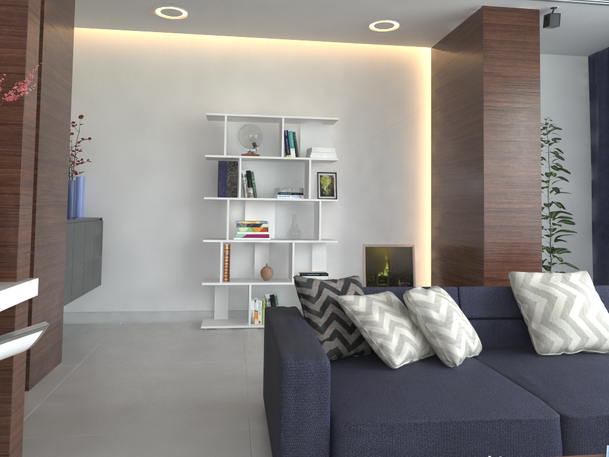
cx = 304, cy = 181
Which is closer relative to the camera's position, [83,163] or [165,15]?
[165,15]

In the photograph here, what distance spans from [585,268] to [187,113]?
405 centimetres

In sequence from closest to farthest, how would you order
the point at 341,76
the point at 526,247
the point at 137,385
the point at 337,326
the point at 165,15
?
the point at 337,326 → the point at 137,385 → the point at 526,247 → the point at 165,15 → the point at 341,76

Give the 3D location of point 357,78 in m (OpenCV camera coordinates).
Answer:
(0.50, -0.97, 4.98)

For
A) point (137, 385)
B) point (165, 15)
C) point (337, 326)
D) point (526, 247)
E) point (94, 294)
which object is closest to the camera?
point (337, 326)

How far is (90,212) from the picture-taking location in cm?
460

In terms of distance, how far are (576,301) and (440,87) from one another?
2.53m

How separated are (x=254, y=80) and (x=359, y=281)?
106 inches

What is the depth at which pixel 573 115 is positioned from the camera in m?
5.12

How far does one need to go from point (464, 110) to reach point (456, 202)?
0.75 m

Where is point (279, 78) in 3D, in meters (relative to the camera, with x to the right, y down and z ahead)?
(-0.23, -0.96, 4.88)

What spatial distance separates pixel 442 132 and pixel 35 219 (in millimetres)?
3287

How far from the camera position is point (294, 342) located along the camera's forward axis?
1.99 metres

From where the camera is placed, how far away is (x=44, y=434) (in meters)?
2.33

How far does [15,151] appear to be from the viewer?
1.74 m

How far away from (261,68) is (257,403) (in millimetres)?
3060

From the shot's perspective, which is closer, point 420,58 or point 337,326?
point 337,326

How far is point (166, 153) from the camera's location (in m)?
4.71

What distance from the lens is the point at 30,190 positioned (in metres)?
1.83

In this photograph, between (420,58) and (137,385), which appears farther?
(420,58)

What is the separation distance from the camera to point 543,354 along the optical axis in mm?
2519

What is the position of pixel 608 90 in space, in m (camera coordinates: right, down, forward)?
(2.84, -0.85, 4.91)

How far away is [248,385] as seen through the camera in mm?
3002
